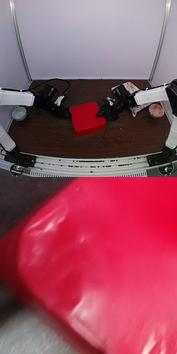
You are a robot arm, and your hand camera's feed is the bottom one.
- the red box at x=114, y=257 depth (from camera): 4 inches
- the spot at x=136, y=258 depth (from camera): 4 inches
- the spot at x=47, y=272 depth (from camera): 3 inches
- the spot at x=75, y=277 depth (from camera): 3 inches
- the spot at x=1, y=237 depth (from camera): 5 inches
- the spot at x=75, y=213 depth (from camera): 3 inches
